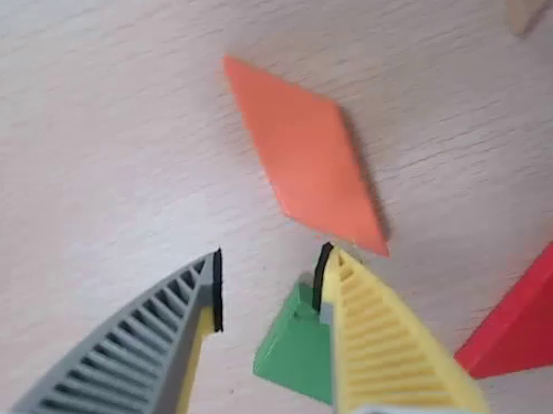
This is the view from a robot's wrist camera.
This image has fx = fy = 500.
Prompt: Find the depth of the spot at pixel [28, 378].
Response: 18.0 cm

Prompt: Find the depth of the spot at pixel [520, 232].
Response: 15.8 cm

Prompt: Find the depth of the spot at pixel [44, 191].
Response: 15.1 cm

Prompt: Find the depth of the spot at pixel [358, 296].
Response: 11.0 cm

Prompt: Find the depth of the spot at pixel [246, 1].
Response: 13.2 cm

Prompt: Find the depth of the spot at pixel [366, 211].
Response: 14.6 cm

